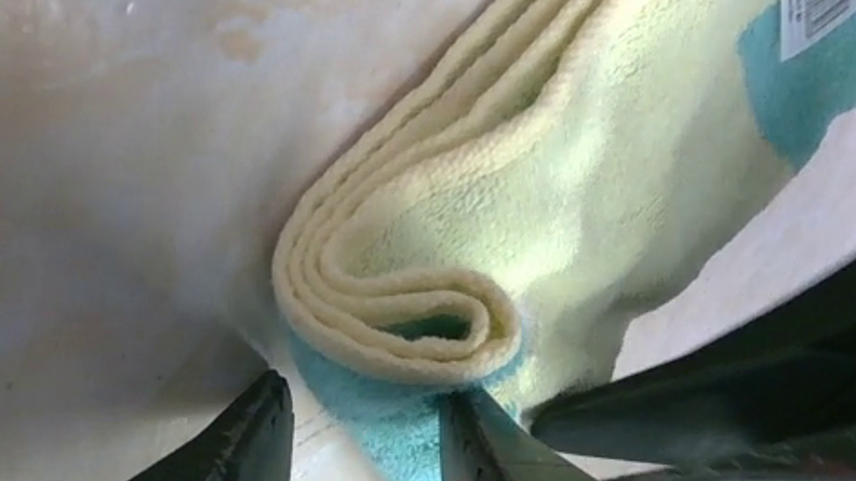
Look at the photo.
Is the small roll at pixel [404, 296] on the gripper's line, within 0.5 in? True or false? False.
